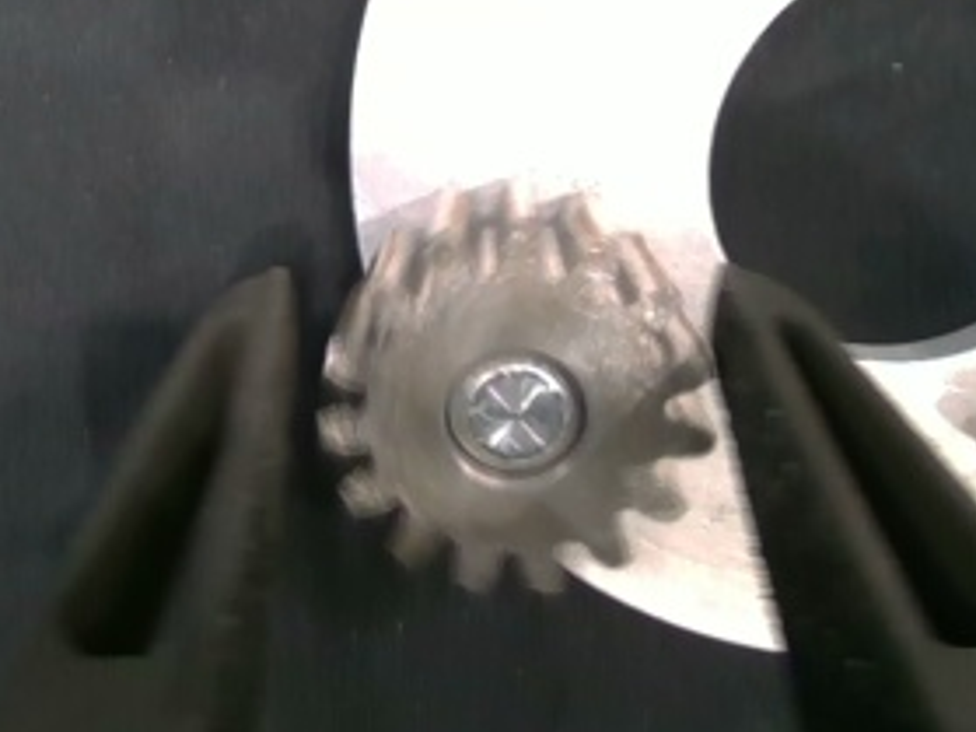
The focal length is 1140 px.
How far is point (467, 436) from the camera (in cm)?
11.7
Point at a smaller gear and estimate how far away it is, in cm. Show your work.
Position in the image: (512, 362)
Edge pixels: (394, 517), (653, 257)
Span in the image = √((653 - 394)² + (517 - 257)²) = 367 px
True span ≈ 3.9 cm
Distance = focal length × true span / span in the image = 1140 × 3.9 / 367 = 12.1 cm
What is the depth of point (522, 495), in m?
0.119
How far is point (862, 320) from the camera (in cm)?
14.8
